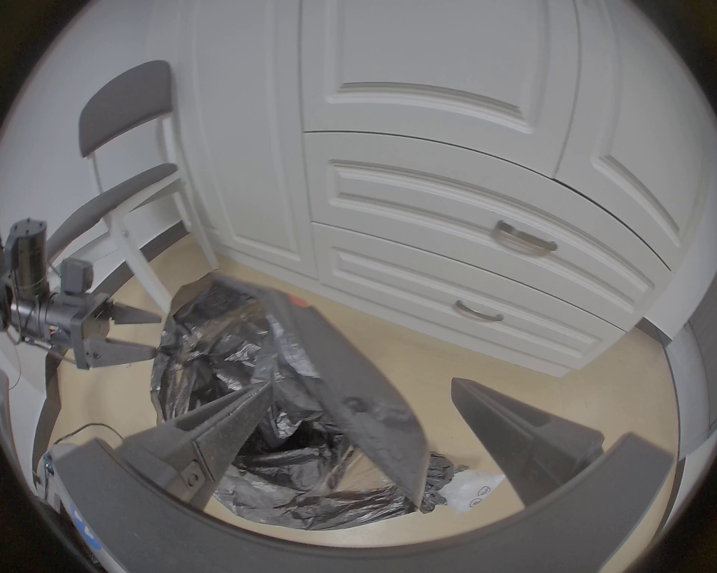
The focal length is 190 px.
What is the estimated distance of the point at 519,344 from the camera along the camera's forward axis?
37.5 cm

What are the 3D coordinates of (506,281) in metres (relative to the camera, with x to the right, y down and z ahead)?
(0.274, -0.011, 0.302)

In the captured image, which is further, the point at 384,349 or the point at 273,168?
the point at 384,349

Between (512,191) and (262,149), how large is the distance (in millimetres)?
459

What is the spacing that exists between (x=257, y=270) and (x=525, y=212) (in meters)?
0.764

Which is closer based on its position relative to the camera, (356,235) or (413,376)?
(356,235)

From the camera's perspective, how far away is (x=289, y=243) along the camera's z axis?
0.484 m

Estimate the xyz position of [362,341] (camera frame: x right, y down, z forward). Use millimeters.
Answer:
(12, 142, 500)

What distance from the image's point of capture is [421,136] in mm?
221

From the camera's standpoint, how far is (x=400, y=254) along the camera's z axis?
37.0cm

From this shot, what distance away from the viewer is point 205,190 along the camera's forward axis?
19.08 inches

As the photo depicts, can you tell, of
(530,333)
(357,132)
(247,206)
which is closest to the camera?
(357,132)

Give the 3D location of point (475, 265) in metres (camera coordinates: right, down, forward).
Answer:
(0.211, -0.040, 0.313)

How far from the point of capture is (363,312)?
1.833ft

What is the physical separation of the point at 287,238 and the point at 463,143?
430mm

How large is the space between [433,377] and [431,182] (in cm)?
42.0

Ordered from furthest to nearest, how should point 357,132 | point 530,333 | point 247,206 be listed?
point 247,206 > point 530,333 > point 357,132

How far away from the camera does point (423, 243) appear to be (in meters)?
0.333

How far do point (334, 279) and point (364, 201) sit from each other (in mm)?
232

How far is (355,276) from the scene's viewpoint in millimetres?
469

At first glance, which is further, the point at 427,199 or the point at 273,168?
the point at 273,168

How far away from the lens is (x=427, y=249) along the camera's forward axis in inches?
13.25

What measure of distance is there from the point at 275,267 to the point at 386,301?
37.6 centimetres
